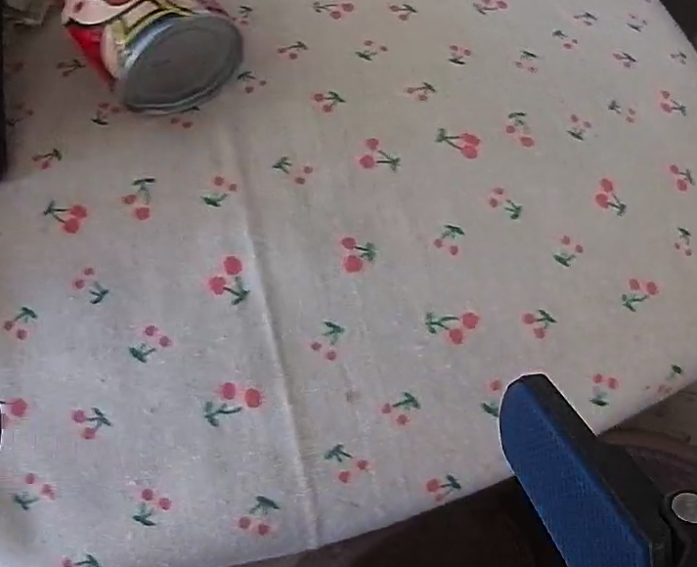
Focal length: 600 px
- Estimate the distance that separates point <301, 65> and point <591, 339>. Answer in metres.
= 0.156
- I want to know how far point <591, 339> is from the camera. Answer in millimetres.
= 203
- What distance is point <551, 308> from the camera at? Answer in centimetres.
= 20.7
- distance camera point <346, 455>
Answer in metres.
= 0.181
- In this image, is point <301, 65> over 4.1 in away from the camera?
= Yes
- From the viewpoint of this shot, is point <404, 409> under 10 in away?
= Yes
